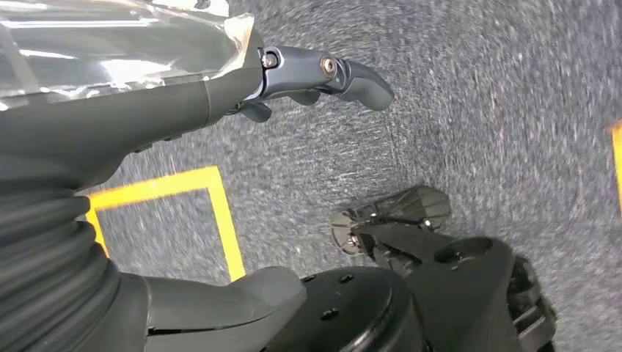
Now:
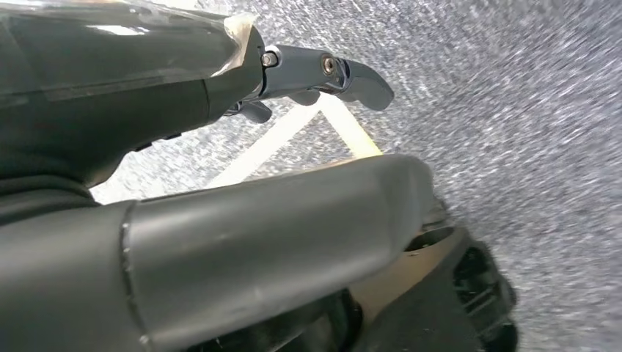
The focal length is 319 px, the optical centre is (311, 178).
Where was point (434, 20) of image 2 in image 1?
out of view
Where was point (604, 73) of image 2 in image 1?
out of view
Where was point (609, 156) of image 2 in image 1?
out of view
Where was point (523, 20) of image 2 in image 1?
out of view
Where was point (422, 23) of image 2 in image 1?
out of view
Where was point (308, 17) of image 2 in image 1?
out of view
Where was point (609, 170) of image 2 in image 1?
out of view
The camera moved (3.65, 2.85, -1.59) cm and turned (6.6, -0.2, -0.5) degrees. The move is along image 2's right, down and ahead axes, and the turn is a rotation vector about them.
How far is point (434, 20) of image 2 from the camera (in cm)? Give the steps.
Match in image 1: out of view, so can't triangulate
Depth ≈ 36.2 cm
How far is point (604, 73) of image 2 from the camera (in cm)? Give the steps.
Match in image 1: out of view, so can't triangulate
Depth ≈ 31.1 cm
